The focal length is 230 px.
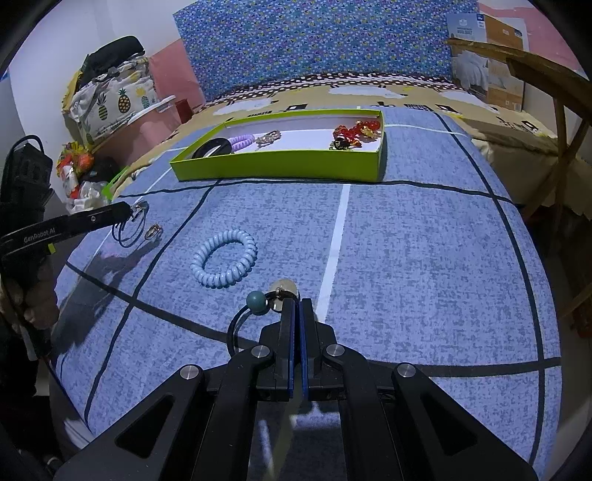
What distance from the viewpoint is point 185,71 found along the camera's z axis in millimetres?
1098

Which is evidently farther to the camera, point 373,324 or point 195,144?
point 195,144

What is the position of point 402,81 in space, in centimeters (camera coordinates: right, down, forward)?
(58.6, -90.9, 88.5)

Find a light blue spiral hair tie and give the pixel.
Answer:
[224, 262]

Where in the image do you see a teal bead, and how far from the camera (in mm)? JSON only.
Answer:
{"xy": [258, 302], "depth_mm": 131}

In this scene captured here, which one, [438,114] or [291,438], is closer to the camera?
[291,438]

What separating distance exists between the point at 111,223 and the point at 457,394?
286mm

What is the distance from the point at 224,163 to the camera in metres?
0.246

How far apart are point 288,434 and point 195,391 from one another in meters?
0.064

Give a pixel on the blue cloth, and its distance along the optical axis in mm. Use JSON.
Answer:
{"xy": [425, 259], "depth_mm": 137}

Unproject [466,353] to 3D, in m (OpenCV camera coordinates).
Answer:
(0.096, 0.058, 0.089)

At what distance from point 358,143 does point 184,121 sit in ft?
4.428

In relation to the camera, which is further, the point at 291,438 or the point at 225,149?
the point at 225,149

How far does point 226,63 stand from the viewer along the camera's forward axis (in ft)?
3.541

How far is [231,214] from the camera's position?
21.0cm

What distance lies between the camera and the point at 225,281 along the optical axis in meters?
0.153

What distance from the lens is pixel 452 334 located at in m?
0.100

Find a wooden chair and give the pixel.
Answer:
[559,109]

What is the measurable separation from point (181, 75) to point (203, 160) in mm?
1578

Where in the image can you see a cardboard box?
(497,75)

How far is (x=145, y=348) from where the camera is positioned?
0.421 ft

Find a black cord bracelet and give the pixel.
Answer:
(236,326)

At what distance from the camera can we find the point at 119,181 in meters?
0.728
